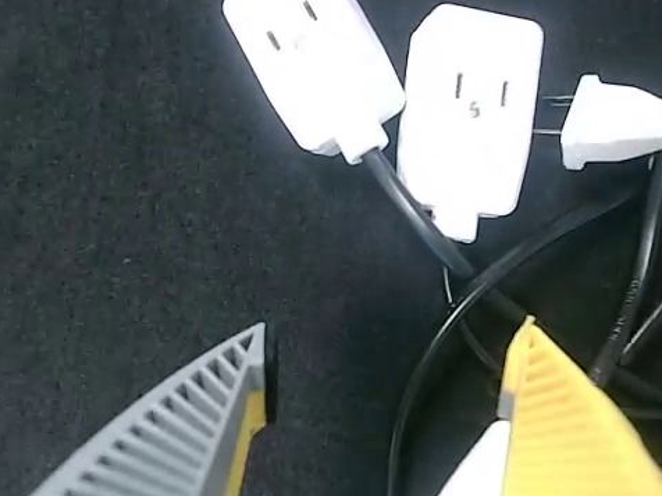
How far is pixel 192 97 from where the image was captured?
6.89 inches

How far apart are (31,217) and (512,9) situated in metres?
0.146

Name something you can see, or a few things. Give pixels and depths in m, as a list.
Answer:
- bare socket (309, 45): 0.157 m

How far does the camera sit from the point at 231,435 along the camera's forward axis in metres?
0.100

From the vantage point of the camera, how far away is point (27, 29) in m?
0.177

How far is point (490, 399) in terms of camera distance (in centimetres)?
16.3

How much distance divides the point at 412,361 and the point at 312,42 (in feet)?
0.278

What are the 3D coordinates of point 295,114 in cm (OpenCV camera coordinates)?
(-0.9, -3.3, 15.7)

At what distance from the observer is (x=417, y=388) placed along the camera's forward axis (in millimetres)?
162

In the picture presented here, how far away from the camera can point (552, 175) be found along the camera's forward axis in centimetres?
17.3

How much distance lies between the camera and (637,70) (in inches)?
7.08

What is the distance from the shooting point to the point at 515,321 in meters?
0.163

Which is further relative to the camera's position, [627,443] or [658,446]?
[658,446]

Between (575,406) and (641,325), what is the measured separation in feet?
0.236

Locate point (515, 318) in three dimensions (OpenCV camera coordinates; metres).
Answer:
(0.047, 0.018, 0.163)

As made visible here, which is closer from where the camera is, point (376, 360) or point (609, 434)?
point (609, 434)

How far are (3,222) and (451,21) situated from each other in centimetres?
12.8

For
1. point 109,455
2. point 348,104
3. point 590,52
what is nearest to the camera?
point 109,455
